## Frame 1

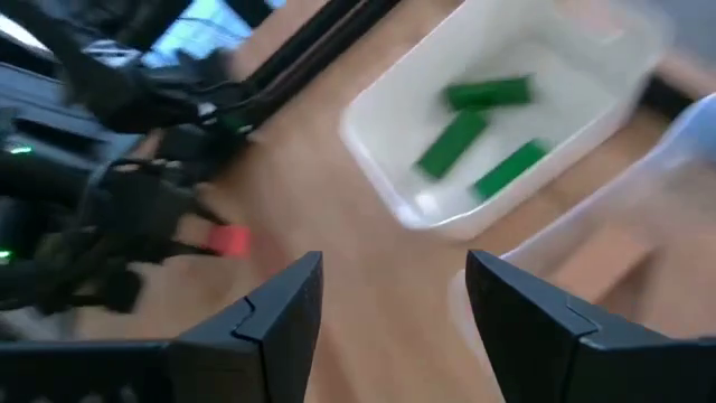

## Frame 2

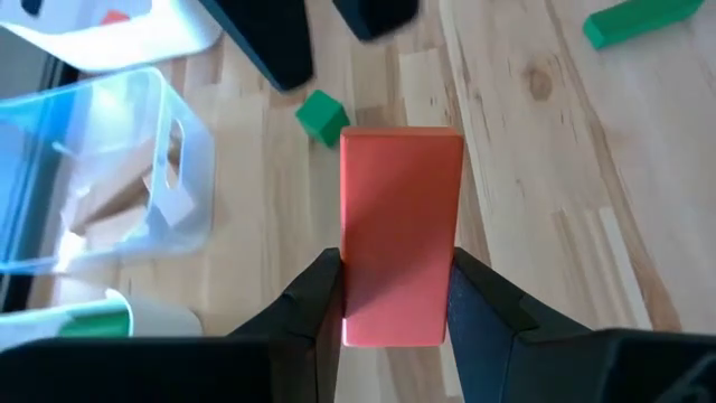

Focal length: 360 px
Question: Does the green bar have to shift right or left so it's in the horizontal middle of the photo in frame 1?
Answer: left

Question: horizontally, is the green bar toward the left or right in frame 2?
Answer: right

